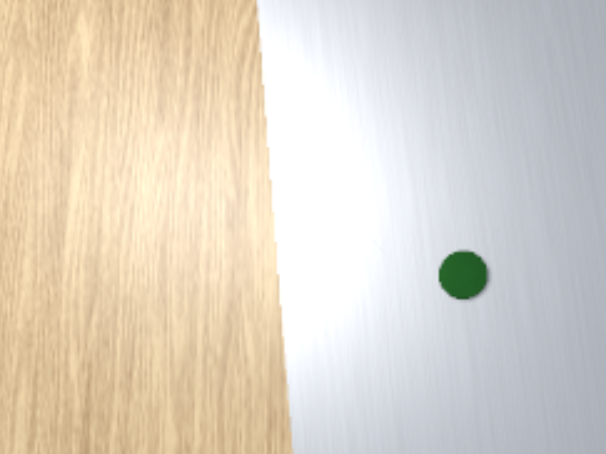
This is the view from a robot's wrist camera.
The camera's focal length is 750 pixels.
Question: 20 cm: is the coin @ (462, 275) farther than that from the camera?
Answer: yes

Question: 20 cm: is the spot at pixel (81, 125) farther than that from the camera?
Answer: yes

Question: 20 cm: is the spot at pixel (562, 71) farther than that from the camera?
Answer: yes

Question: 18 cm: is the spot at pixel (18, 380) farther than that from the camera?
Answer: yes

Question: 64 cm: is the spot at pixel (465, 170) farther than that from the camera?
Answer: no

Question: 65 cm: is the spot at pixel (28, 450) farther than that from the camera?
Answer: no

